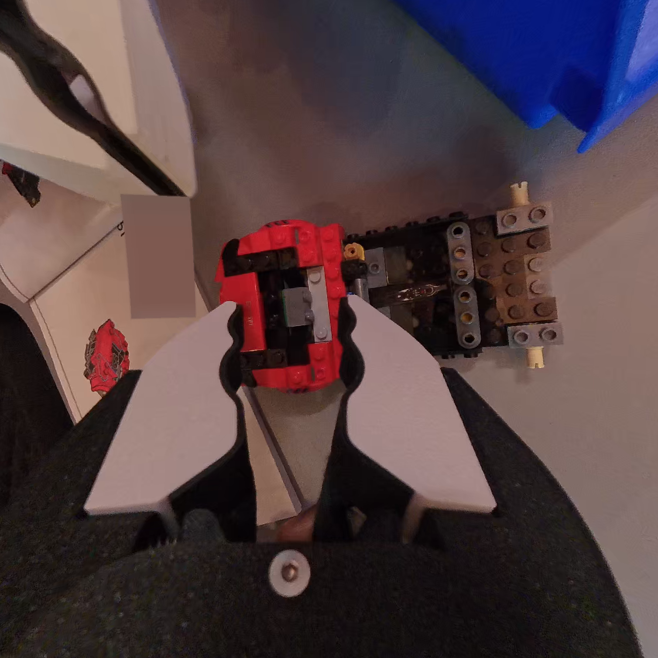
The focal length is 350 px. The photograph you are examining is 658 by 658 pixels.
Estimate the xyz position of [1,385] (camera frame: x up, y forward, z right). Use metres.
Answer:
(-0.037, 0.209, -0.217)

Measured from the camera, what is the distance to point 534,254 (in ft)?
0.441

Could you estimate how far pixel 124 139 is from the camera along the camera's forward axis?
79 mm

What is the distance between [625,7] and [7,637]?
0.420ft

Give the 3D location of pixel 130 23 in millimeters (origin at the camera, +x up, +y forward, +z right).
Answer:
(64, 70, -42)

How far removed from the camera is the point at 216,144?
17.4 centimetres

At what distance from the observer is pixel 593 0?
0.066 metres

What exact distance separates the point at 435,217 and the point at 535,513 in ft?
0.351

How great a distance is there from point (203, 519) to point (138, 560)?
1.1 cm

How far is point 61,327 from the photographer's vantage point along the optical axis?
21.1cm

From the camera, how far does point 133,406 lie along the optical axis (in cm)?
7.7

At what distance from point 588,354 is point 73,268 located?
0.267 meters

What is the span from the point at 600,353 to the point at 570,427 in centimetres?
2.9

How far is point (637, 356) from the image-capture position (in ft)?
0.439

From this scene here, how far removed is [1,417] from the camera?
0.686ft

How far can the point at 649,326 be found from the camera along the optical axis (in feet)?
0.435

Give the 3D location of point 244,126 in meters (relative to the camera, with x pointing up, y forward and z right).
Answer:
(0.100, 0.169, -0.043)

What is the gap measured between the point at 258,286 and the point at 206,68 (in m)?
0.122
